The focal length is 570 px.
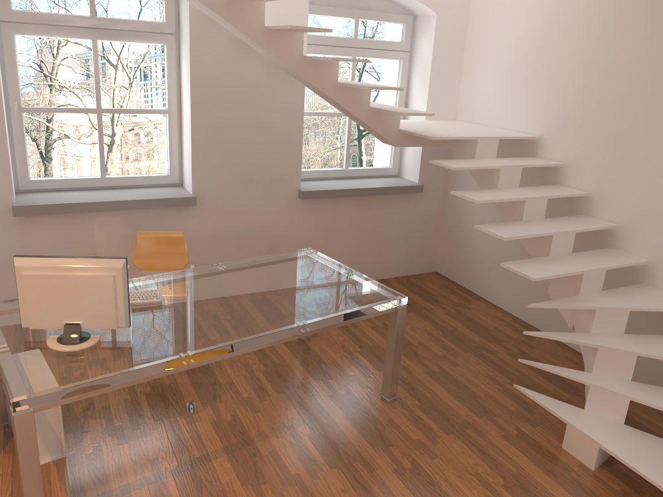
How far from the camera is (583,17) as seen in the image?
14.3ft

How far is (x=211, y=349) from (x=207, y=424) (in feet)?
2.84

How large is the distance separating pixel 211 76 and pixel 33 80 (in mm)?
2451

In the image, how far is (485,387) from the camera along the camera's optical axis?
408 cm

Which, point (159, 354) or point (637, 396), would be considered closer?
point (159, 354)

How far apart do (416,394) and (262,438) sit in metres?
1.14

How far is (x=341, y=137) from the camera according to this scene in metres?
7.62

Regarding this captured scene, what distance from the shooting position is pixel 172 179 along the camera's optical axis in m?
5.01

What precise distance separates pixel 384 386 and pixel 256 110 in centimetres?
250

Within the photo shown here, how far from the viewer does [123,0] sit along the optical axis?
5.98 meters

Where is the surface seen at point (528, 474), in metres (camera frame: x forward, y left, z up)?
(3.23, -1.11, -1.27)

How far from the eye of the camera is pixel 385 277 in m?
6.00

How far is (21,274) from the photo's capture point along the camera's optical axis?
2.73 metres

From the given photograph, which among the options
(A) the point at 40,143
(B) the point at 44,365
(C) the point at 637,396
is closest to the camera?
(B) the point at 44,365

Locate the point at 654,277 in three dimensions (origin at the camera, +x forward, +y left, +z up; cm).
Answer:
(405, -228, -21)

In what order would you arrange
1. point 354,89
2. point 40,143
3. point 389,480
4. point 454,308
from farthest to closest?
1. point 40,143
2. point 454,308
3. point 354,89
4. point 389,480

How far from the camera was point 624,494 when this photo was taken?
3125 millimetres

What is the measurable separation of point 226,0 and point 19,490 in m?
3.13

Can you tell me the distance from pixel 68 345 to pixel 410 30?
4.36m

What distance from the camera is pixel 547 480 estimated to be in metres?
3.20

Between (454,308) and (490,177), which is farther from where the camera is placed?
(454,308)

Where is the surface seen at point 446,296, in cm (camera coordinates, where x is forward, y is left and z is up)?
(565, -113, -47)

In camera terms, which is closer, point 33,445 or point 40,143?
point 33,445
